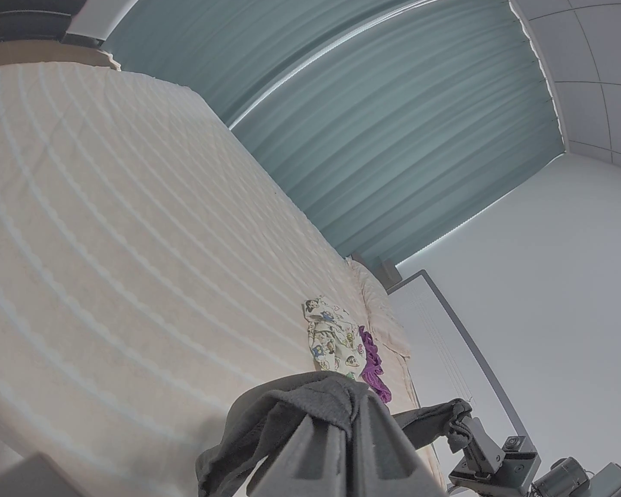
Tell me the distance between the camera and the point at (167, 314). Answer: 35.5cm.
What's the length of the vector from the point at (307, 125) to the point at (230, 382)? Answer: 163.9cm.
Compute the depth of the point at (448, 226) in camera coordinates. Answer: 182.8cm.
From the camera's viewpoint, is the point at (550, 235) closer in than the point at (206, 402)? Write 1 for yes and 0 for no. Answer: 0
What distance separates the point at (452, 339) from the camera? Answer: 107.7cm.
